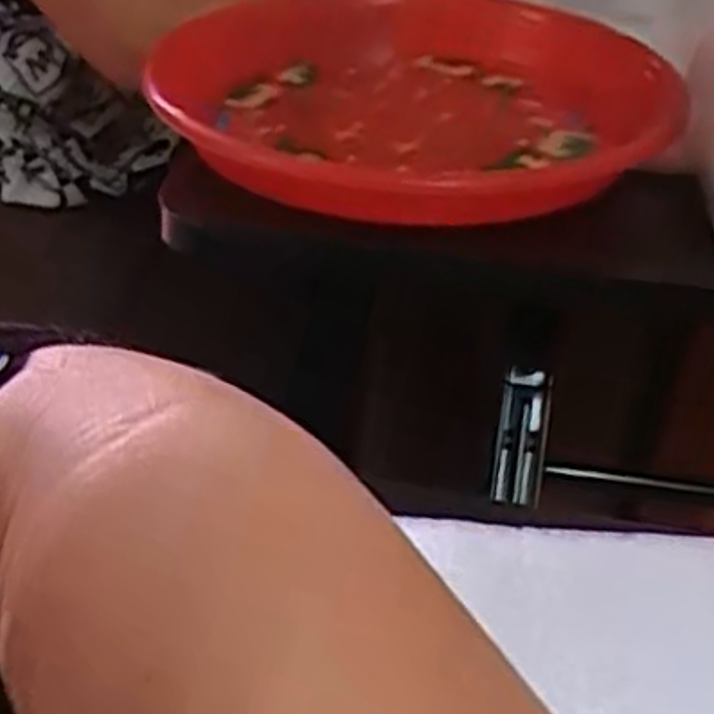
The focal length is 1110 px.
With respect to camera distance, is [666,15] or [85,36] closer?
[85,36]

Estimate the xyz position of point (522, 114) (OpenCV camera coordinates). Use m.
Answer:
(0.079, -0.115, 0.539)

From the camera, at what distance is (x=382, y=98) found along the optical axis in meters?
0.55

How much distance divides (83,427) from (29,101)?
2.108ft

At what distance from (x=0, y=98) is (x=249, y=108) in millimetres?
281

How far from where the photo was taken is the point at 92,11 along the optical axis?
23.44 inches

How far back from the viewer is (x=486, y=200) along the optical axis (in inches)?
16.70

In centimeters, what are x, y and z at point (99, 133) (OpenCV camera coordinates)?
(-18.0, -15.5, 78.6)

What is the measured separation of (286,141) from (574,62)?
156 millimetres

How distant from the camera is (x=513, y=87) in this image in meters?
0.56

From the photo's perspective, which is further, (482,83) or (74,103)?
(74,103)

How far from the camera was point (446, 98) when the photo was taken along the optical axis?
563 mm

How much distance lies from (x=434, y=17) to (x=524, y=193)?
0.21 m

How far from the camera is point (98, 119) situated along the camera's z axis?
0.78 metres

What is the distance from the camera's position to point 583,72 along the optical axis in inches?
21.94

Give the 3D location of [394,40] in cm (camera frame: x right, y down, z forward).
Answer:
(2.0, -16.5, 59.3)

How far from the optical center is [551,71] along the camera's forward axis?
571 millimetres

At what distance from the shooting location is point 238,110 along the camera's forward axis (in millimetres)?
528

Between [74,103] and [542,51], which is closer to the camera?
[542,51]

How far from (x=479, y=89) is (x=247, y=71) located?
4.59 inches
